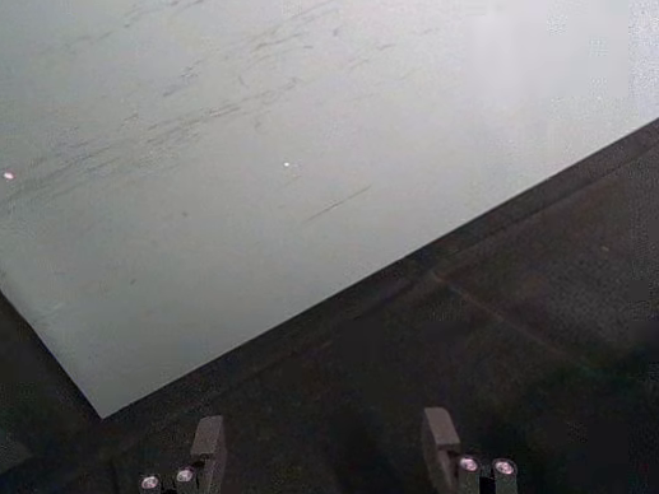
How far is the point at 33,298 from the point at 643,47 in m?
1.07

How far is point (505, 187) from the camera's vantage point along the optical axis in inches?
34.95

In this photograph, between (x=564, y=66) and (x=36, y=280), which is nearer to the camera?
(x=36, y=280)

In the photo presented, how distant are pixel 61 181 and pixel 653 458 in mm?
640

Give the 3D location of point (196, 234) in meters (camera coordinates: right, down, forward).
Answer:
(-0.188, -0.017, 0.704)

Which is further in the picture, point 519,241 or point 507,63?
point 507,63

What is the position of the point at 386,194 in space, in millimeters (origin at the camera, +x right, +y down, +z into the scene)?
(90, -84, 799)

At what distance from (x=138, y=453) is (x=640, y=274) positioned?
388 millimetres

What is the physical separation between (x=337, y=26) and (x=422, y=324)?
0.47 metres

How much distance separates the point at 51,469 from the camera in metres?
0.38

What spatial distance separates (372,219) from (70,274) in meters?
0.45

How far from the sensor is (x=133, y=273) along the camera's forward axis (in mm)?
689

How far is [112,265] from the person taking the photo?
67.4cm

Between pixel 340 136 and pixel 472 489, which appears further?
pixel 340 136

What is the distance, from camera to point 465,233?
46.5cm

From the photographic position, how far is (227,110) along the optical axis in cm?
66.1

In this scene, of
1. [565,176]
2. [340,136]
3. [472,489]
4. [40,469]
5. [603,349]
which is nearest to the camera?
[472,489]

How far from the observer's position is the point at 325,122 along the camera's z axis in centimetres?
72.0

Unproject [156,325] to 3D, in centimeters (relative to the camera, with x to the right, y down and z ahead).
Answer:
(-25.4, 11.5, 72.7)

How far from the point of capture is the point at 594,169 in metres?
0.49

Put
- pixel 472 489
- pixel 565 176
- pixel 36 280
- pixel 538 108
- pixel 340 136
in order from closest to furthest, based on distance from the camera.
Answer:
pixel 472 489
pixel 565 176
pixel 36 280
pixel 340 136
pixel 538 108

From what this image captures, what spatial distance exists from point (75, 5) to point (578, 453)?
64.1 centimetres

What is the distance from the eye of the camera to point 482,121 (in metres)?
0.82
